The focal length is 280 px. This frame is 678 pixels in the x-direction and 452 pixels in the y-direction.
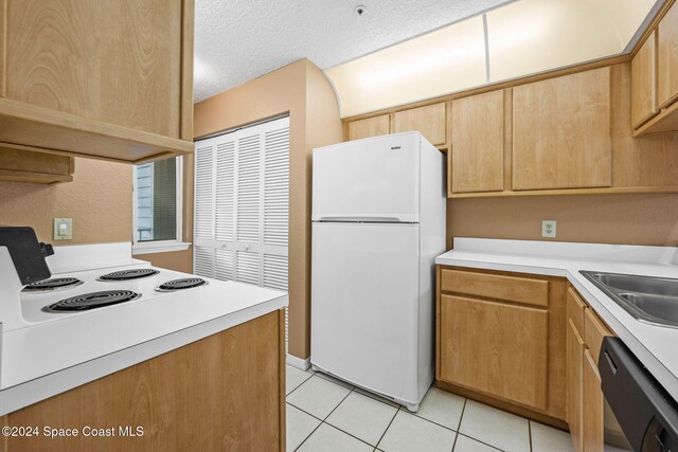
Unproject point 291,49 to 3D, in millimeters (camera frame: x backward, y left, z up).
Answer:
(-2088, 350, 1313)

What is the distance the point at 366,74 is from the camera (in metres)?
2.35

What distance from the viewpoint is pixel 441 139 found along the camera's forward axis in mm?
2143

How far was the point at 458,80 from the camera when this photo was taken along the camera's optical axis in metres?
2.06

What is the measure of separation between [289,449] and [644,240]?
2391 millimetres

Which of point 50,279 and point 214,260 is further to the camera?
point 214,260

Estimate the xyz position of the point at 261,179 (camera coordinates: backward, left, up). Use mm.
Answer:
(-2541, 703, 421)

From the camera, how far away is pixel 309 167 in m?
2.23

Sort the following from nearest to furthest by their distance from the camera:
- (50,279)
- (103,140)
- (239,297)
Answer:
(103,140) → (239,297) → (50,279)

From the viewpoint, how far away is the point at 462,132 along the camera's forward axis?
206 cm

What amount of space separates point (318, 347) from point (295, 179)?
130 cm

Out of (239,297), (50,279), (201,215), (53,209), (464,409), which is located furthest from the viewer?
(201,215)

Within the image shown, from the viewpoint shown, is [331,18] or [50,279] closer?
[50,279]

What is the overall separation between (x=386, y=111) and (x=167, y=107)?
6.17 ft

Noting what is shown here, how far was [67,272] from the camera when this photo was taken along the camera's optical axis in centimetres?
139

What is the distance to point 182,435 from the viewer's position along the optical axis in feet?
2.41

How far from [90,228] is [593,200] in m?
3.11

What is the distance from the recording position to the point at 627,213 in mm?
1772

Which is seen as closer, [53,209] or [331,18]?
[53,209]

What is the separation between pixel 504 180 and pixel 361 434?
5.98ft

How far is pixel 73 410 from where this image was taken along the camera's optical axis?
56 cm

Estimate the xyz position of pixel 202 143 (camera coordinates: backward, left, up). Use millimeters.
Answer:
(-3049, 1476, 896)

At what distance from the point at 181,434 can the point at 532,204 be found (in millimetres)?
2327
